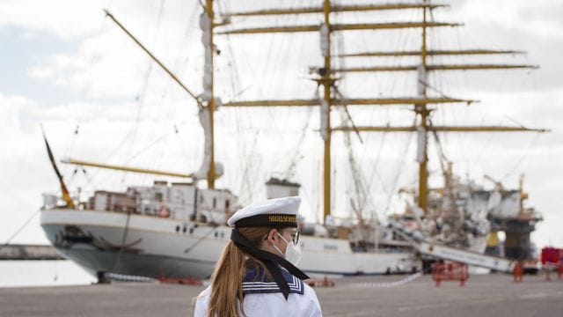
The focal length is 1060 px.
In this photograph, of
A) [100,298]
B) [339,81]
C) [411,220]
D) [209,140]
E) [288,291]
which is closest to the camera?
[288,291]

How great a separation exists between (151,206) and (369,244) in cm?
2009

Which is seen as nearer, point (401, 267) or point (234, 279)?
point (234, 279)

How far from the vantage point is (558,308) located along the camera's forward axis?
835 inches

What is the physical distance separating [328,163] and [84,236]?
2089 cm

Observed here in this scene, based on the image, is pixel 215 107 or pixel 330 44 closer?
pixel 215 107

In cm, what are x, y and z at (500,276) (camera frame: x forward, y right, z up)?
(5250, 1087, -588)

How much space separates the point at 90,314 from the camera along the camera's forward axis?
18719 mm

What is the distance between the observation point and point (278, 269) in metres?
4.26

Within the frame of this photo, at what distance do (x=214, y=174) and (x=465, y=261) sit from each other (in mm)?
18908

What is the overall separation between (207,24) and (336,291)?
21244 mm

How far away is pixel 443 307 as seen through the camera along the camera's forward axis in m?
21.7

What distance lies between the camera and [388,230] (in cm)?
6638

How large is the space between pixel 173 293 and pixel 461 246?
44666 mm

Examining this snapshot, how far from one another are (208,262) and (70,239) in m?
6.50

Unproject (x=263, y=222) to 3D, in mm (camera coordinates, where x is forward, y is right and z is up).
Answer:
(4355, -74, -263)

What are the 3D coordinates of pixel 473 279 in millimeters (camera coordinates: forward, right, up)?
(45344, 8252, -5193)

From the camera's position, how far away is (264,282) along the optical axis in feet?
13.9

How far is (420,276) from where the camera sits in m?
54.7

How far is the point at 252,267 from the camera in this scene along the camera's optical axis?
4281mm

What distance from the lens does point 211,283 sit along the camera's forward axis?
425cm

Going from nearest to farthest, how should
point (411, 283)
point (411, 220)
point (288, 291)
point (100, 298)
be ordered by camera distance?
point (288, 291), point (100, 298), point (411, 283), point (411, 220)

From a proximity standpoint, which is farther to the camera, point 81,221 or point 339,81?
point 339,81
